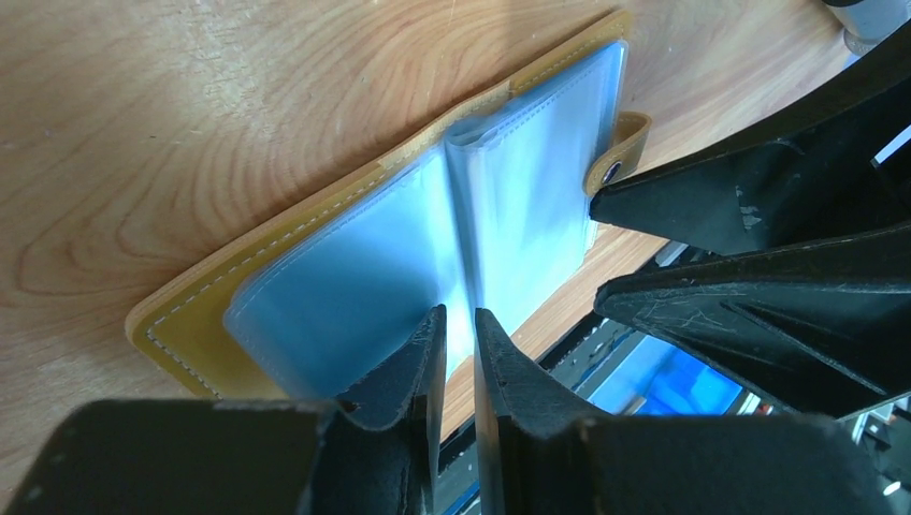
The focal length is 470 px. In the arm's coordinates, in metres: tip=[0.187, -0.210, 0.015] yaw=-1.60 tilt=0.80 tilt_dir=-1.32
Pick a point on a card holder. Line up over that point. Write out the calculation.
Card holder: pixel (213, 326)
Going straight down, the gripper lands at: (436, 298)
Gap right in the image: about -0.064 m
Gap up in the image: about 0.038 m (measured in the arm's xy plane; from this camera angle, the point appears below the landing spot)
Image right, in the arm's axes = (cos(yaw), sin(yaw)) = (cos(-1.60), sin(-1.60)) = (-0.029, -1.000)
Image up, in the arm's axes = (-sin(yaw), cos(yaw)) = (1.000, -0.029)
Move = gap right * image right + gap up * image up = -0.064 * (-0.029, -1.000) + 0.038 * (1.000, -0.029) = (0.040, 0.063) m
New position = tip + move = (0.187, -0.210) + (0.040, 0.063) = (0.227, -0.147) m
Distance to move = sqrt(0.040^2 + 0.063^2) = 0.075 m
Lined up before moving (within 0.02 m)? 0.075 >= 0.02, so no
